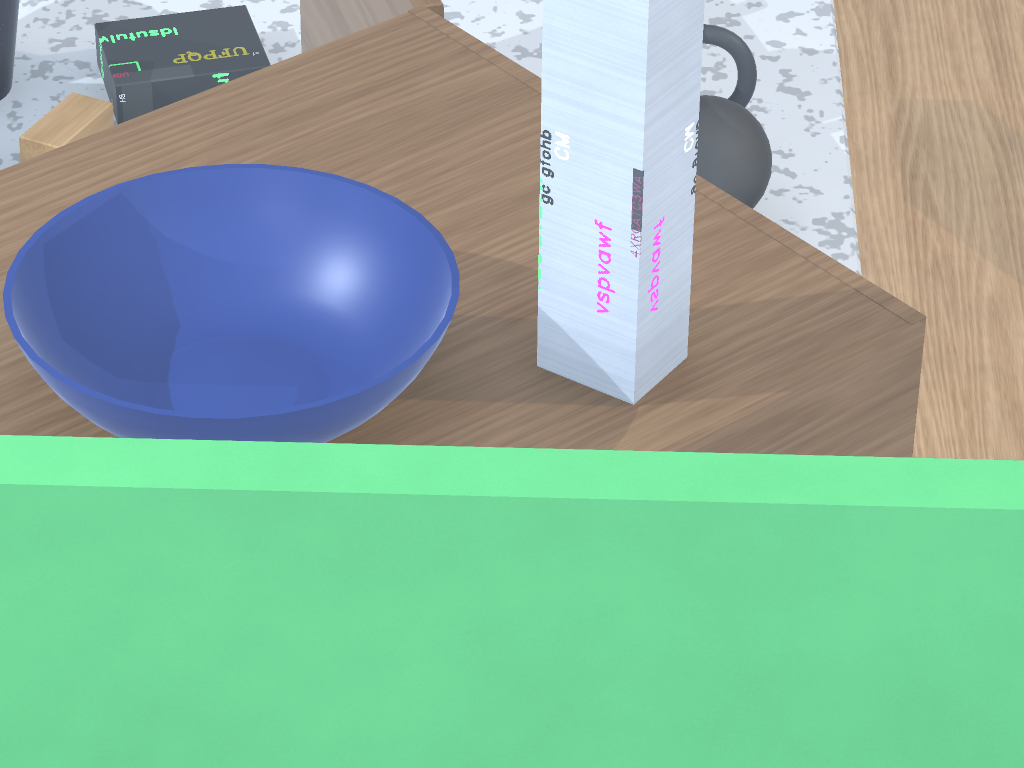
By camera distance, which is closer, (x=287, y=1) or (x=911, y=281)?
(x=287, y=1)

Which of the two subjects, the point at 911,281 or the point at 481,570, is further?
the point at 911,281

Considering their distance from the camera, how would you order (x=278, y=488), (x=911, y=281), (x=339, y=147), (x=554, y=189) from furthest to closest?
(x=911, y=281) → (x=339, y=147) → (x=554, y=189) → (x=278, y=488)

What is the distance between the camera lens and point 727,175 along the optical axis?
5.303 feet

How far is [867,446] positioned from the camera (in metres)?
1.289

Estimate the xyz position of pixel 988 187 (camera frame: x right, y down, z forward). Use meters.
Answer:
(0.496, -0.205, 3.419)

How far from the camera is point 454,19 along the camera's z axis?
183.1cm

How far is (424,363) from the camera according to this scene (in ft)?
3.873

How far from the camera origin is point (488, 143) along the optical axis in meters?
1.382

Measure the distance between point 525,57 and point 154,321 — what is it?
580 mm

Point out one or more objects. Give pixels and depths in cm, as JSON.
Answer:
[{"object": "bowl", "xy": [232, 303], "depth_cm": 126.8}, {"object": "box", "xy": [174, 56], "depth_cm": 174.3}]

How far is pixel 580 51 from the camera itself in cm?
115.9

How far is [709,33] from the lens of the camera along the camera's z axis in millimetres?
1675

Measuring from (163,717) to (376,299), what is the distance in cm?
42.5

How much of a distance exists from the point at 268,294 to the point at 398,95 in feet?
0.578

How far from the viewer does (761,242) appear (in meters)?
1.322

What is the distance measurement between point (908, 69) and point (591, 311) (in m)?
2.453

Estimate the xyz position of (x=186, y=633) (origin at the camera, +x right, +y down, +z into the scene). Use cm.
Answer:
(-8.2, 6.3, 82.8)
